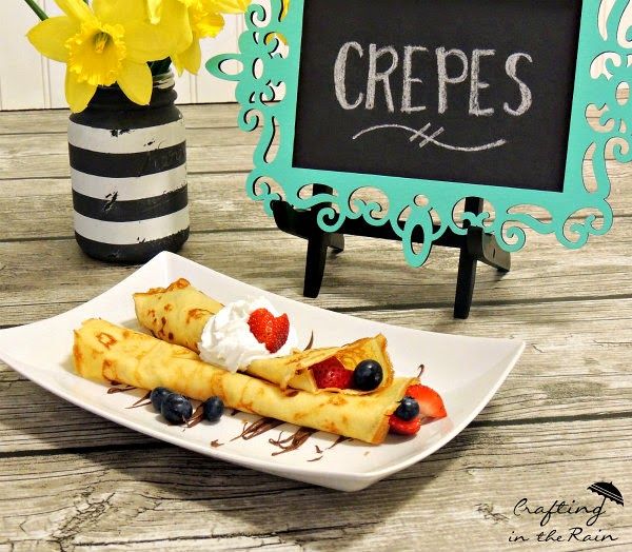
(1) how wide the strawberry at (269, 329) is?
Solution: 2.5 cm
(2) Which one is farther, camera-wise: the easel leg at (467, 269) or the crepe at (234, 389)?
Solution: the easel leg
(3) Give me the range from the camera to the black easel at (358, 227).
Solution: 96.6 cm
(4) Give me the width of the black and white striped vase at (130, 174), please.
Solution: 7.8 cm
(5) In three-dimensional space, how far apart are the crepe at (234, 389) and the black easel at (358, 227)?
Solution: 20.7 cm
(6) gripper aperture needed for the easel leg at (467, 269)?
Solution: 1.1 cm
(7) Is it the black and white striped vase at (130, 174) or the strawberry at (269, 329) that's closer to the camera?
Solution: the strawberry
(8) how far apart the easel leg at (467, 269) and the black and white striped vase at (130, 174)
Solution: 23.9 cm
